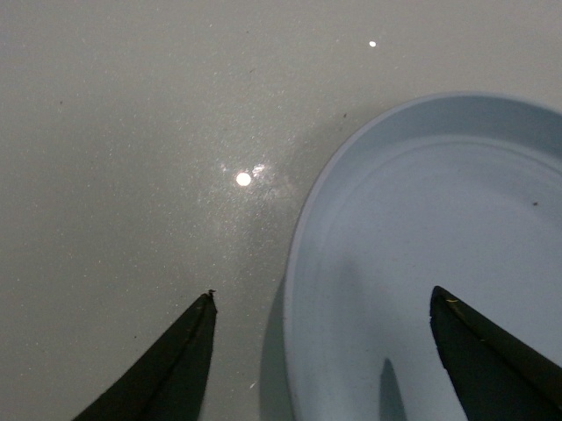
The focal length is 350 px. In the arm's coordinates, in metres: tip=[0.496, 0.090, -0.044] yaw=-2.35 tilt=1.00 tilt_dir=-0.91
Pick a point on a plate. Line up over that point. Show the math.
Plate: at (421, 264)
Going straight down, the gripper lands at: (304, 296)
Error right in the picture: about 0.054 m
Error up in the picture: about 0.019 m
Picture right, in the arm's axes = (cos(yaw), sin(yaw)) = (cos(-2.35), sin(-2.35)) = (-0.703, -0.711)
Picture up, in the arm's axes = (-sin(yaw), cos(yaw)) = (0.711, -0.703)
Move = error right * picture right + error up * picture up = 0.054 * (-0.703, -0.711) + 0.019 * (0.711, -0.703) = (-0.024, -0.052) m
Target = tip + move = (0.496, 0.090) + (-0.024, -0.052) = (0.472, 0.038) m
Length of the move = sqrt((-0.024)^2 + (-0.052)^2) = 0.057 m
Lined up before moving (within 0.02 m)? 0.057 >= 0.02, so no
